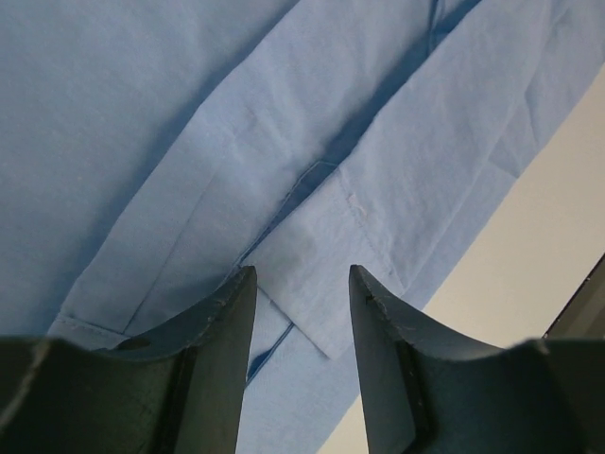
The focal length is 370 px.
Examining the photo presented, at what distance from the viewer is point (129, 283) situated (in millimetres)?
134

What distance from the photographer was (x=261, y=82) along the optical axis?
0.478 ft

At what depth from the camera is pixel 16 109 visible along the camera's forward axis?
0.114 metres

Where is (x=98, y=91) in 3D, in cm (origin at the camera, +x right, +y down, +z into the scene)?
(-6.8, -4.4, 12.2)

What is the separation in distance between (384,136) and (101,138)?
0.123 metres

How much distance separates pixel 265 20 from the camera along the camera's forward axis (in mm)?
142

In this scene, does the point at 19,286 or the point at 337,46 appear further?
the point at 337,46

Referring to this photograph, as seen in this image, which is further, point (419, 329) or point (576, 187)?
point (576, 187)

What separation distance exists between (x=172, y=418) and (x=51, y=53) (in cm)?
11.5

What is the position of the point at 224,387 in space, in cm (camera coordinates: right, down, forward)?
(-2.0, 4.1, 9.2)

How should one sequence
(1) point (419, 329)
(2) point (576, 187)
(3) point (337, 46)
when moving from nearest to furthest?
(1) point (419, 329)
(3) point (337, 46)
(2) point (576, 187)

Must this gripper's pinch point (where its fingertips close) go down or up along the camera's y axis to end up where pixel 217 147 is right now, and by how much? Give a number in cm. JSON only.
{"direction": "up", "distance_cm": 4.7}

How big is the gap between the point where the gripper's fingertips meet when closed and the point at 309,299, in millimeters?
45

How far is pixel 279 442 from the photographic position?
0.685 feet

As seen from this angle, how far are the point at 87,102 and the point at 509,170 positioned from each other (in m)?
0.250

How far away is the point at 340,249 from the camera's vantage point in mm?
189

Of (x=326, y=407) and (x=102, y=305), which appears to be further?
(x=326, y=407)

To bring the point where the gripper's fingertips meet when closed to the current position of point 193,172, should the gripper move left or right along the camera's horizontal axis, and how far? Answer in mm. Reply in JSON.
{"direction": "left", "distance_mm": 41}

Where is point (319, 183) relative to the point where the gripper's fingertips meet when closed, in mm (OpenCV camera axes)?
(9, -36, 22)

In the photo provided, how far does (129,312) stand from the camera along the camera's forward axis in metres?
0.138

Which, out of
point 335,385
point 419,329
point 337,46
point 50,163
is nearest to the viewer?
point 419,329

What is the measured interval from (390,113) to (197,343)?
14.8 centimetres

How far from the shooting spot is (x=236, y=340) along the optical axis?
0.349 feet

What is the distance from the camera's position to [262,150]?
0.155 m

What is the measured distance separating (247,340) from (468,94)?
178 mm

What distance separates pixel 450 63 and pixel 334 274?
126 millimetres

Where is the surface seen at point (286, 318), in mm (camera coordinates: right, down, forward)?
(-9, 48, 186)
